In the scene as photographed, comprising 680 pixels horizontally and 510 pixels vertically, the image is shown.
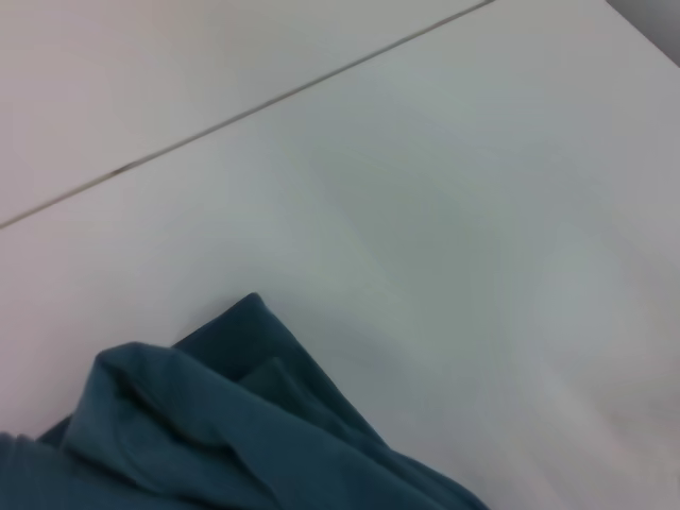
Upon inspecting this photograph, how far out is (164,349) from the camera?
0.345m

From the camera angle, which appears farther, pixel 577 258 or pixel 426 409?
pixel 577 258

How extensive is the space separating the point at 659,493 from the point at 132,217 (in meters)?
0.350

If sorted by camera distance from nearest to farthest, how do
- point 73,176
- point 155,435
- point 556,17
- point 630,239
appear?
point 155,435 < point 73,176 < point 630,239 < point 556,17

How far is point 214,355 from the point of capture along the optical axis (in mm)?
354

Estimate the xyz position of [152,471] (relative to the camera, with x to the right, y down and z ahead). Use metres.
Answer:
(-0.088, 0.103, 0.318)

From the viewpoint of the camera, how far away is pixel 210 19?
18.68 inches

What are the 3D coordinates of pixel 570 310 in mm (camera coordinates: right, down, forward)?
(155, 33, 427)

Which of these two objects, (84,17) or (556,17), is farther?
(556,17)

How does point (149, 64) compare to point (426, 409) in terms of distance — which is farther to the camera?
point (149, 64)

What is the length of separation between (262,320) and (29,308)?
4.89 inches

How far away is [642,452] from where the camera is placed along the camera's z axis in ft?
1.281

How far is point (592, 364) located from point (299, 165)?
228mm

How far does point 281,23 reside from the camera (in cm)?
48.9

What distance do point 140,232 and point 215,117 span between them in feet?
0.330

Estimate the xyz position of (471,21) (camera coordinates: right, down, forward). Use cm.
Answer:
(11.4, -19.7, 54.0)

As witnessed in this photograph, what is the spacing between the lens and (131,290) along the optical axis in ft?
1.203

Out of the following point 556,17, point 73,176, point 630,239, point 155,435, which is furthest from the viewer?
point 556,17

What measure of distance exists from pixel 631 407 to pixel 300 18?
1.174 feet

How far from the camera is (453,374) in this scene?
1.268ft

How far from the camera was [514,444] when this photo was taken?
1.230 feet

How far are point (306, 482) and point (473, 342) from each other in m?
0.141

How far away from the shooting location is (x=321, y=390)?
35.7 cm
